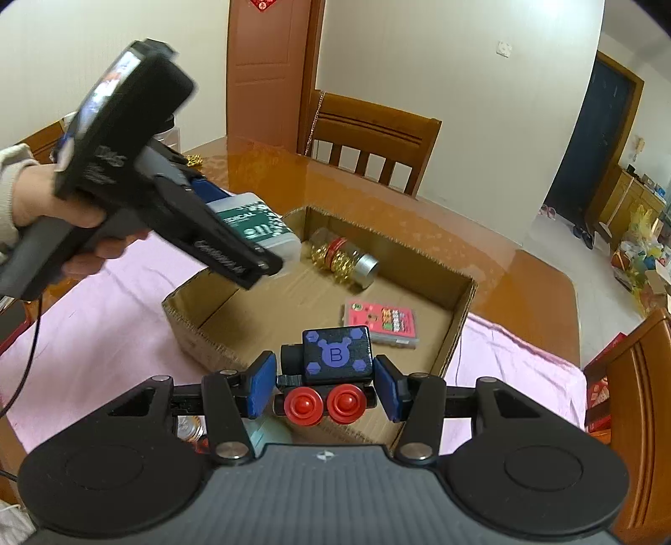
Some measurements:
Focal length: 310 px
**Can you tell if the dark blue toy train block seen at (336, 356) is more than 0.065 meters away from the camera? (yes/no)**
yes

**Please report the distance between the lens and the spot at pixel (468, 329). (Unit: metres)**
0.388 meters

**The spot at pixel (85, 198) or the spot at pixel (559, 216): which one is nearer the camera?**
the spot at pixel (85, 198)

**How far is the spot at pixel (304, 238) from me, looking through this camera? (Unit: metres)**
0.458 meters

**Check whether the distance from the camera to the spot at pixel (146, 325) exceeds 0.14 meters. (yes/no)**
yes

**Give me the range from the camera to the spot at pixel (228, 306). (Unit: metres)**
0.356 meters

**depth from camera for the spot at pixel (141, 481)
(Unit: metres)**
0.041 meters

